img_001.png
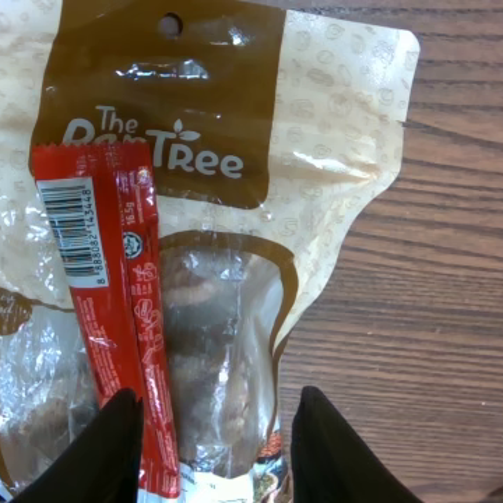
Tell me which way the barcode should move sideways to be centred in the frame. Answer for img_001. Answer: right
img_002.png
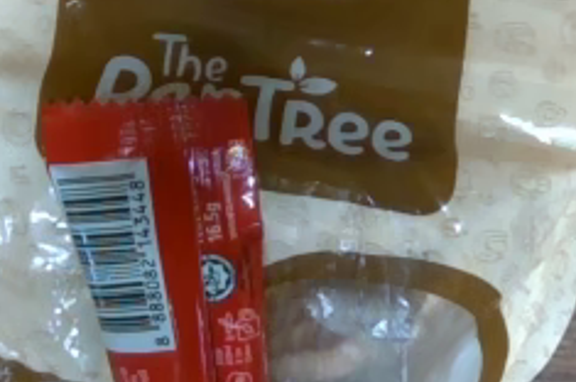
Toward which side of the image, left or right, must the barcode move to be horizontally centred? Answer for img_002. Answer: right
